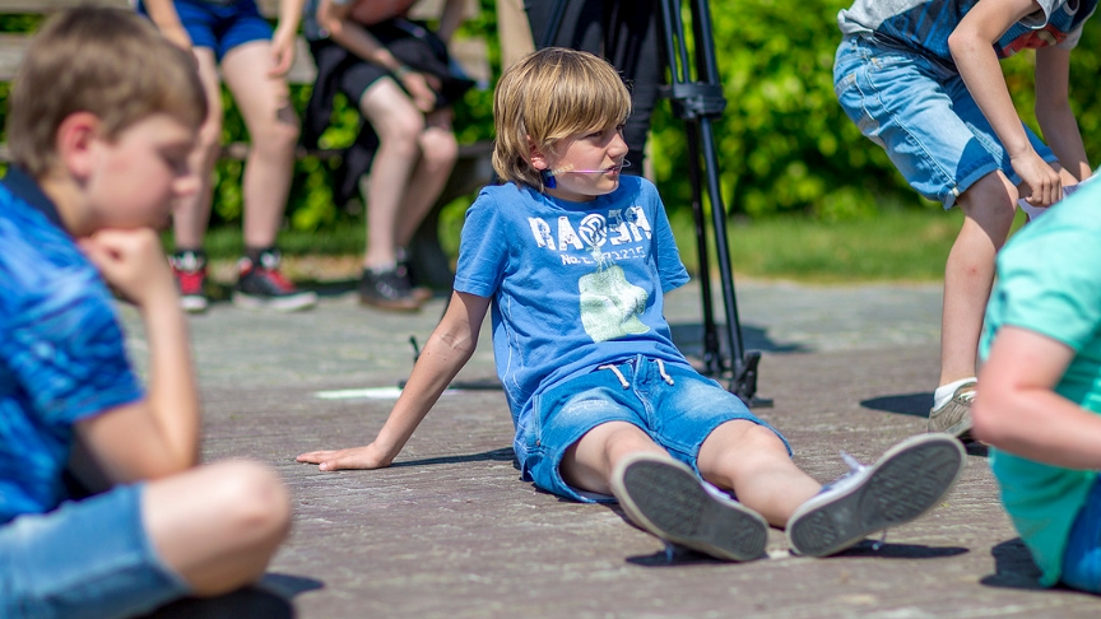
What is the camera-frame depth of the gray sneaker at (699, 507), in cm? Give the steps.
Opposite edges: (619, 461), (763, 558)
True span across the view: about 30.0 cm
Span in the image = sqrt((763 - 619)^2 + (558 - 461)^2) = 174 px
Focal length: about 2840 px
Depth = focal length * true span / span in the image = 2840 * 30.0 / 174 = 489.7 cm
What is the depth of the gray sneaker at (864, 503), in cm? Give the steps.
Opposite edges: (785, 527), (963, 450)
True span across the view: about 33.5 cm
Span in the image = sqrt((963 - 785)^2 + (527 - 450)^2) = 194 px
Depth = focal length * true span / span in the image = 2840 * 33.5 / 194 = 490.4 cm
